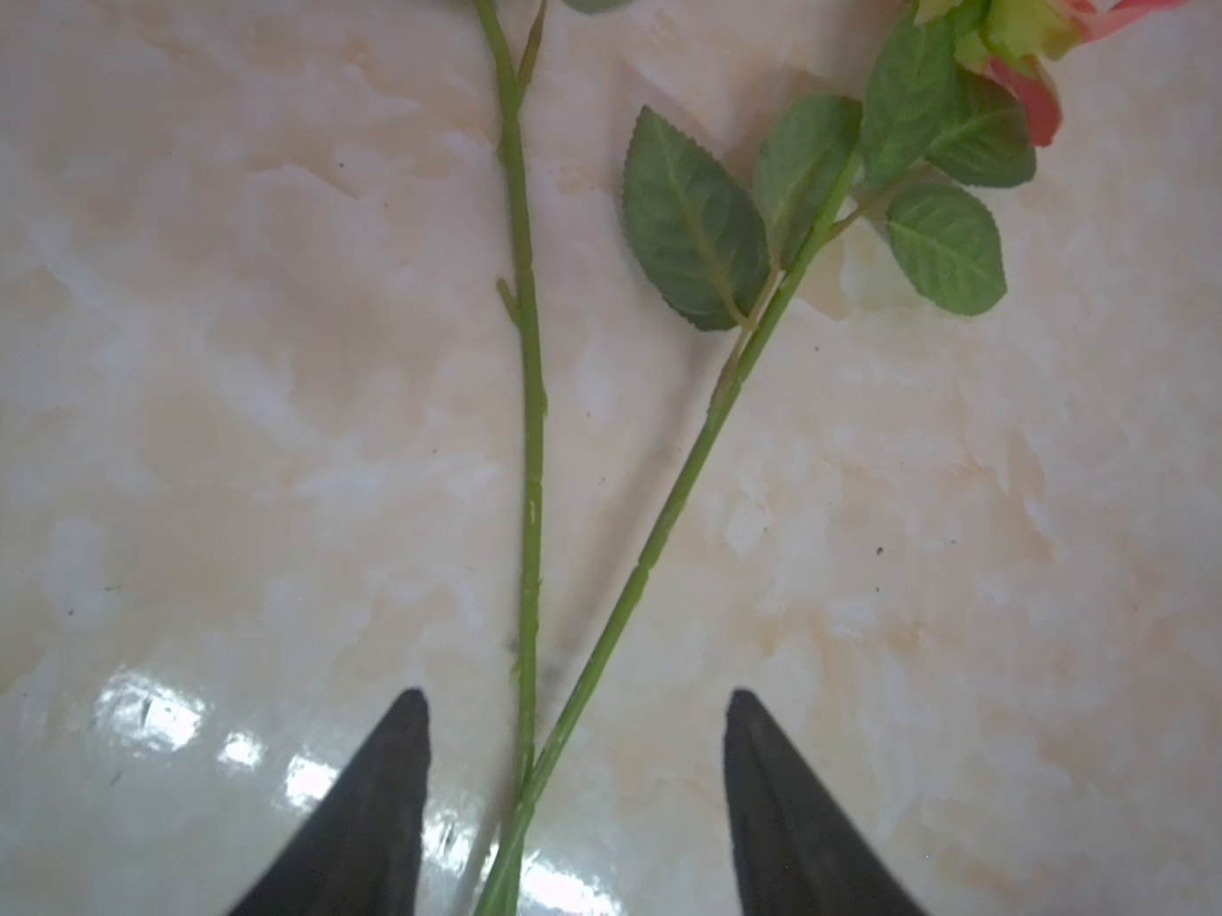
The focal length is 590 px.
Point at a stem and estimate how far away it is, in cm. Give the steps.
Location: (750, 352)
Opposite edges: (496, 867), (851, 156)
Apparent size = sqrt((851 - 496)**2 + (867 - 156)**2) = 795 px
Real size ~ 21.6 cm
Depth = focal length * real size / apparent size = 590 * 21.6 / 795 = 16.0 cm
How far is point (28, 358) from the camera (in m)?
0.138
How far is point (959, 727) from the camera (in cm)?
21.3
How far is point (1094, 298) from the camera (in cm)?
22.0
